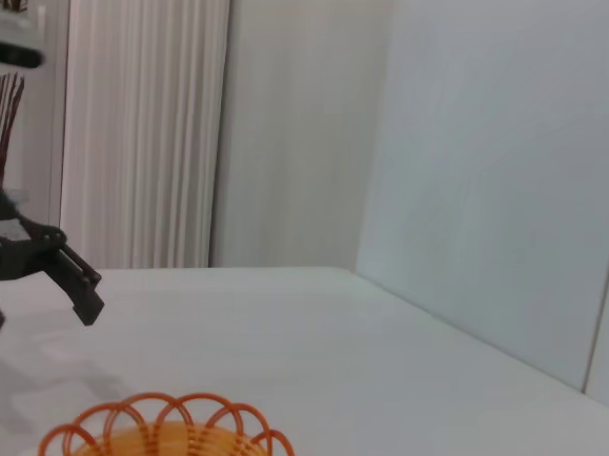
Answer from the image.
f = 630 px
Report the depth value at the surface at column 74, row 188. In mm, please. ~1764mm
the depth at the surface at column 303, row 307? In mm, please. ~759mm
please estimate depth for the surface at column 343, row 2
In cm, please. ~117.6cm
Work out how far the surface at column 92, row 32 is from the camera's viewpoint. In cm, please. ~171.1cm
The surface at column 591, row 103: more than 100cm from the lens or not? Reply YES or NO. NO
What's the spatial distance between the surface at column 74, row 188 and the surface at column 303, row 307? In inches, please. ~47.3in
